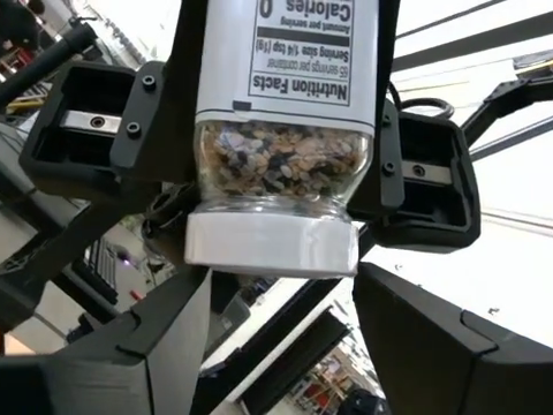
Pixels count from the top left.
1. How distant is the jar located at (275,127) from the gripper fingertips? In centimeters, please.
Approximately 4.5 centimeters
